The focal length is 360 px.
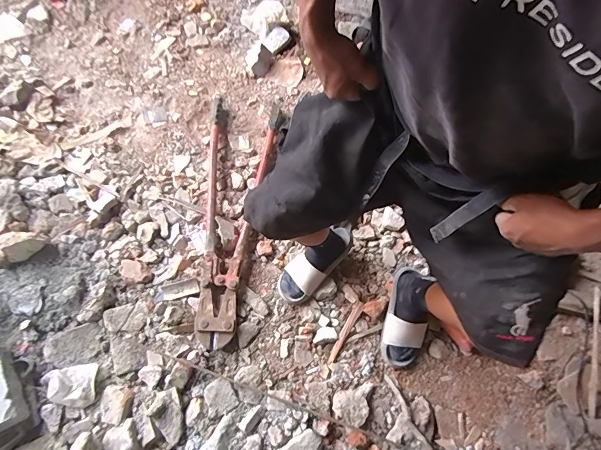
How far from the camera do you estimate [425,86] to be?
326 millimetres

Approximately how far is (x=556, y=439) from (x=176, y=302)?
1.069 meters

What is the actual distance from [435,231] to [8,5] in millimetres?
2001

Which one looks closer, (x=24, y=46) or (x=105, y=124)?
(x=105, y=124)

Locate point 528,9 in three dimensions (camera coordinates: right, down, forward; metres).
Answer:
(0.137, -0.129, 0.222)

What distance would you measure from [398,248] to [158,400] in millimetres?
800

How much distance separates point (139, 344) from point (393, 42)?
0.939m

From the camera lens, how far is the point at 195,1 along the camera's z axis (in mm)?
1569

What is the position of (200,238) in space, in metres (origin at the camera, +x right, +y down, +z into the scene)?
(-0.303, 0.045, 1.070)

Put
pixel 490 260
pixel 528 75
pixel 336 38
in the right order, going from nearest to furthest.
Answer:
pixel 528 75
pixel 336 38
pixel 490 260

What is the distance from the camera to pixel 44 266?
987 millimetres

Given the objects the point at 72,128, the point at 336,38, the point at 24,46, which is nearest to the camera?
the point at 336,38

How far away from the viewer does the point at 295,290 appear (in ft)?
3.245

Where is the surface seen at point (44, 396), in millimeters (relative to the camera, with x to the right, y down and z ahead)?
(-658, 444, 884)

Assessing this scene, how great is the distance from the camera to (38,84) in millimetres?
1309

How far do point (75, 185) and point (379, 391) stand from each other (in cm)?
109.7

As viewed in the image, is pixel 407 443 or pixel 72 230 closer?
pixel 407 443

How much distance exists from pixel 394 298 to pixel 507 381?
0.378 meters

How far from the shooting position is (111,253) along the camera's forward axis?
1.029 meters

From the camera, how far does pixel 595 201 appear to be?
0.516m

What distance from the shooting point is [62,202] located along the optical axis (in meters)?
1.098

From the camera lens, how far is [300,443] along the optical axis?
2.700 ft

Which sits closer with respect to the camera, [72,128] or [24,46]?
[72,128]
